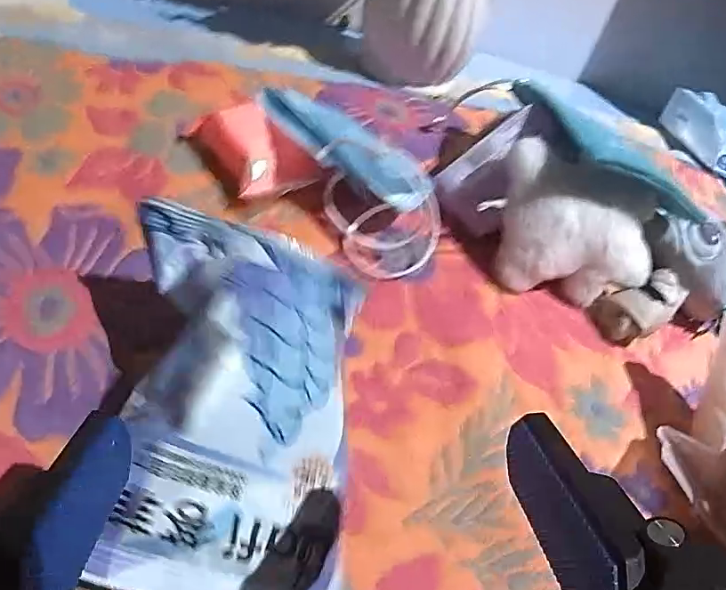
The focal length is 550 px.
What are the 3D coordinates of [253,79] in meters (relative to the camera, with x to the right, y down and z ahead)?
(-0.070, -0.140, 0.333)

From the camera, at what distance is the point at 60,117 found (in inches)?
10.09

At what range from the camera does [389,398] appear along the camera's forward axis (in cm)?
20.6

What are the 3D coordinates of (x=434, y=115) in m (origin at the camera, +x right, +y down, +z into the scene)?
(0.052, -0.125, 0.368)

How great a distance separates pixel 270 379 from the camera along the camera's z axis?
14.3 centimetres

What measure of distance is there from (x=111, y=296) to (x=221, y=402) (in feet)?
0.301

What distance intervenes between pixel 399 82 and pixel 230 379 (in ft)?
1.018

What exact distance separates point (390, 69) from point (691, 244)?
9.43 inches

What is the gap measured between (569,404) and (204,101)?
258mm

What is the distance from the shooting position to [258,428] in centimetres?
13.8

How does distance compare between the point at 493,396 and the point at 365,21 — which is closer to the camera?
the point at 493,396

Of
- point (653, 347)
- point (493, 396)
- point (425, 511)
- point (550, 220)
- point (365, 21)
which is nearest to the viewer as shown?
point (425, 511)

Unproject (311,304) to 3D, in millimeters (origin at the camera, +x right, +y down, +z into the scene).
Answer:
(-15, 3, 160)

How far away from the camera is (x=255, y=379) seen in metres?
0.140

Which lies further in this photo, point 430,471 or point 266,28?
point 266,28

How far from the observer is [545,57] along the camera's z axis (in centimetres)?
53.0

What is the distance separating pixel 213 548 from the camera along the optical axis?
126mm

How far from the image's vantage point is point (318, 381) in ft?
0.507

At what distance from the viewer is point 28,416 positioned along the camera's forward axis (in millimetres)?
155

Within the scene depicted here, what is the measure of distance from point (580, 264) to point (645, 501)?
0.389 feet

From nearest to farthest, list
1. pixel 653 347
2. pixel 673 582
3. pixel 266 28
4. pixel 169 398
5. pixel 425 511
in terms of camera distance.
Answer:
pixel 673 582, pixel 169 398, pixel 425 511, pixel 653 347, pixel 266 28

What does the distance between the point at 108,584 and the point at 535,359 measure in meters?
0.197

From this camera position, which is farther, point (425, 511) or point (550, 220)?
point (550, 220)
